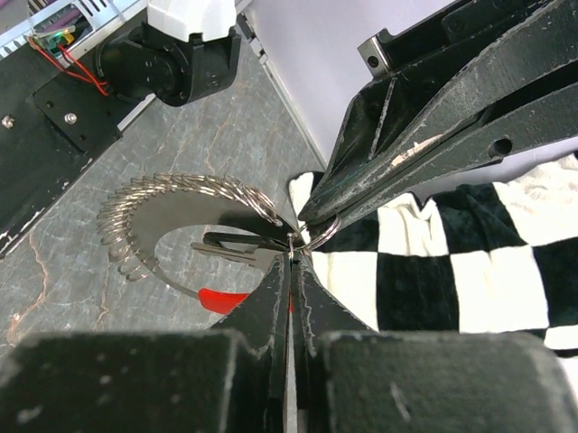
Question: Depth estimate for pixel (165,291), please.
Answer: About 47.8 cm.

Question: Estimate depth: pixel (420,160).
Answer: About 15.2 cm.

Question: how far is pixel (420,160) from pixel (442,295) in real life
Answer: About 53.3 cm.

